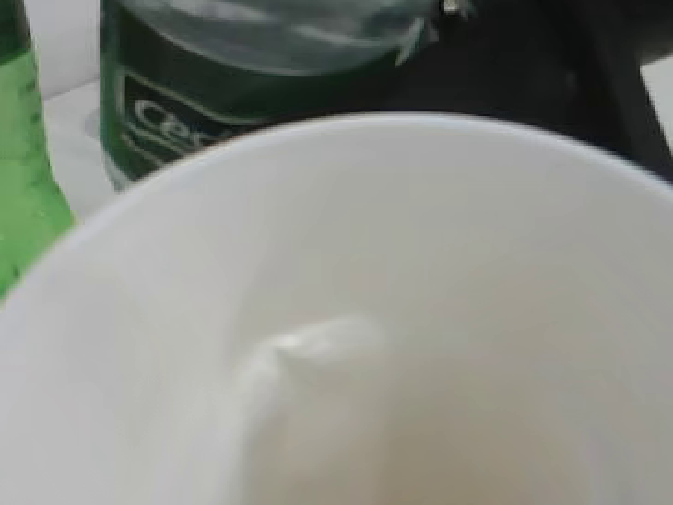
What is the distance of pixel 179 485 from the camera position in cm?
10.1

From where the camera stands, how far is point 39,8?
49.8 cm

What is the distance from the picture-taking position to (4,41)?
26.6 cm

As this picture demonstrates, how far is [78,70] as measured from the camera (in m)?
0.528

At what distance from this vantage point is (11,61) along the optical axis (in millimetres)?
270

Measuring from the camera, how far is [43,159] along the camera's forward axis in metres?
0.297

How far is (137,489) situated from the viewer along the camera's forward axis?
3.65 inches
